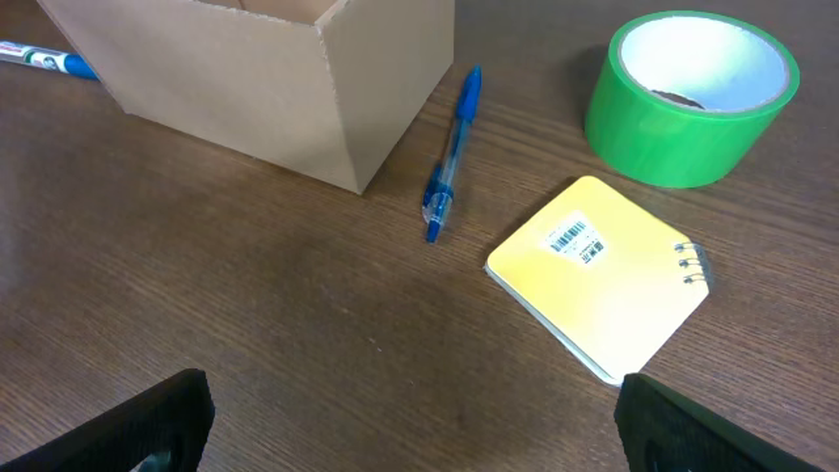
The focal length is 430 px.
Along the tool axis, the blue pen at <438, 197> sits beyond the tool tip by 14.7 centimetres.
Right now, the cardboard box at <295, 79> is 14.8 centimetres from the gripper tips.
Compared with the fingertips, the blue pen at <438, 197> sits off to the side by 1.1 centimetres right.
